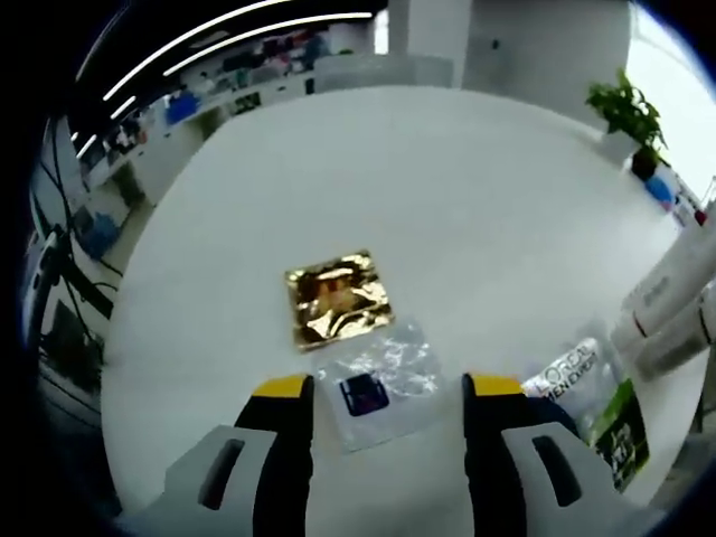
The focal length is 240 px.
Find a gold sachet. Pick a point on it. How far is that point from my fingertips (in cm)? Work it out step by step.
Where the fingertips would meet: at (375, 366), depth ≈ 12.4 cm
Gold sachet: at (336, 300), depth ≈ 15.4 cm
Forward = object depth - fingertip depth = 15.4 - 12.4 = 3.0 cm
Right of the fingertips ≈ -2.7 cm
Down from the fingertips ≈ -3.4 cm
Straight-line distance = √(forward² + right² + down²) = √(3.0² + (-2.7)² + (-3.4)²) = 5.3 cm
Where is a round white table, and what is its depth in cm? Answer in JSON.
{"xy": [448, 189], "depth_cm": 22.9}
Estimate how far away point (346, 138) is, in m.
0.320
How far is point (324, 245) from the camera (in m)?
0.184
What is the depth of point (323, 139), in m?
0.322
